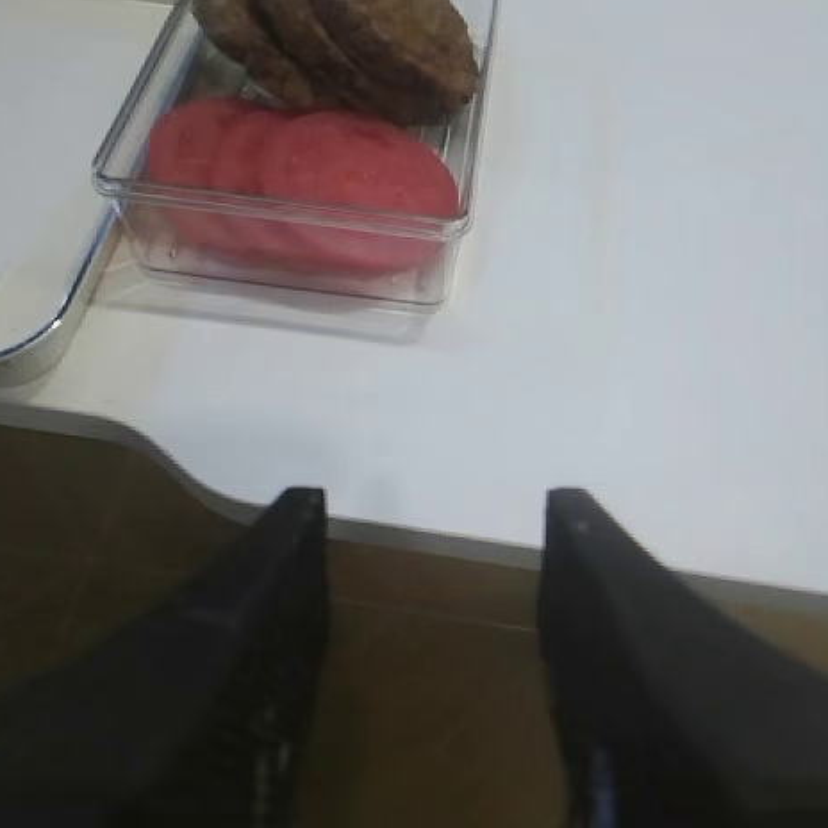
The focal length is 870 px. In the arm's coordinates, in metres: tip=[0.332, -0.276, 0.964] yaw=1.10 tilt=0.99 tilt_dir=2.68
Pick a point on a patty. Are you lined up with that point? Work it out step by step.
Patty: pixel (397, 25)
Going straight down, the gripper lands at: (437, 804)
Gap right in the image ≈ -0.019 m
Gap up in the image ≈ 0.292 m
Image right, in the arm's axes = (cos(yaw), sin(yaw)) = (cos(1.10), sin(1.10)) = (0.454, 0.891)
Image up, in the arm's axes = (-sin(yaw), cos(yaw)) = (-0.891, 0.454)
Move = gap right × image right + gap up × image up = -0.019 × (0.454, 0.891) + 0.292 × (-0.891, 0.454) = (-0.269, 0.116) m
New position = tip + move = (0.332, -0.276) + (-0.269, 0.116) = (0.063, -0.160) m
Distance to move = √((-0.269)² + 0.116²) = 0.293 m
Lined up (within 0.02 m)? 0.293 ≥ 0.02, so no
